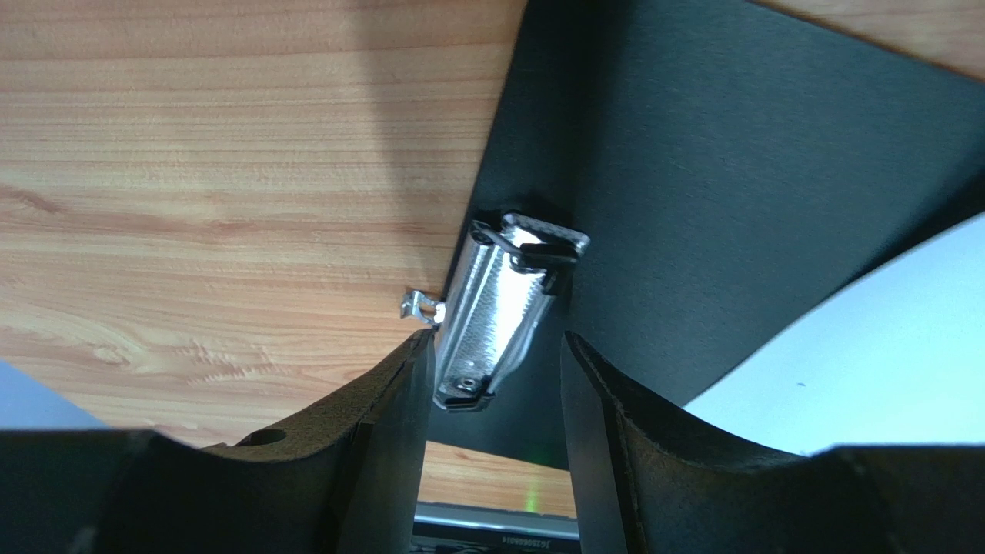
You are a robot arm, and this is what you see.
Query: State the distance between the gripper fingertips and the clip at <497, 312>.
Result: 10 millimeters
